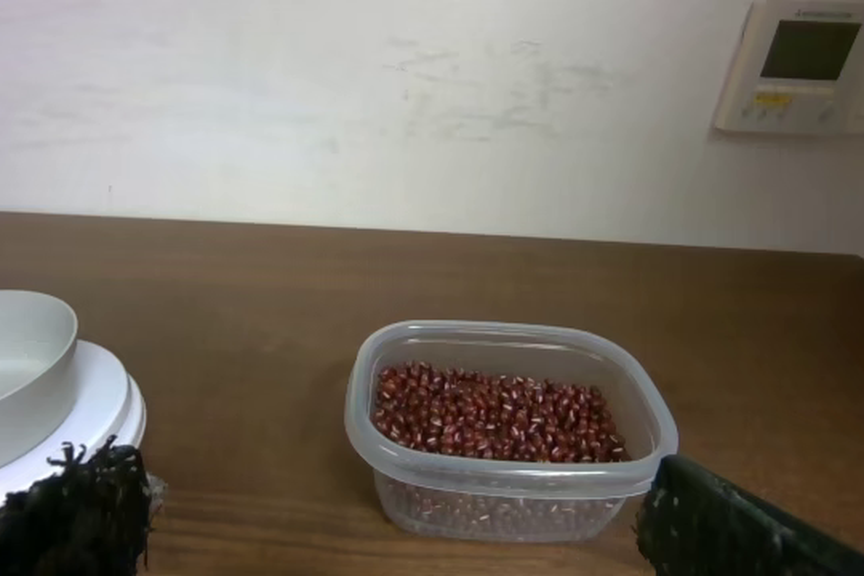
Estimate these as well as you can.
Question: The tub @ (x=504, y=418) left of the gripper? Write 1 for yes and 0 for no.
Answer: 0

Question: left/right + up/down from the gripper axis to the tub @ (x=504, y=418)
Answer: right 0.054 meters; down 0.112 meters

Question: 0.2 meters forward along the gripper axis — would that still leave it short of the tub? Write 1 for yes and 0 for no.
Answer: 0

